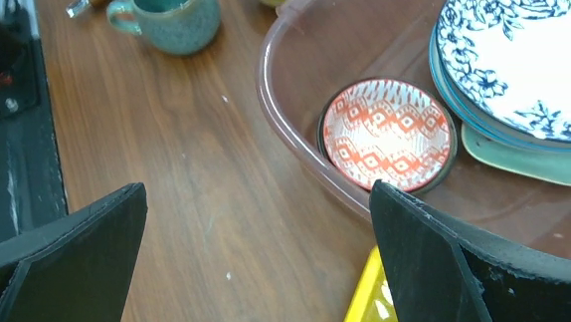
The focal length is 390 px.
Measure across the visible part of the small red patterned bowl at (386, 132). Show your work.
Physical size ≈ 12.6 cm
Opposite edges: (320, 131), (456, 137)
Apparent size = √((456 − 320)² + (137 − 131)²) = 136 px
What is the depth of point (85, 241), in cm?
9.8
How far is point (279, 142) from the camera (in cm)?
46.1
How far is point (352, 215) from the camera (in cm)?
41.4
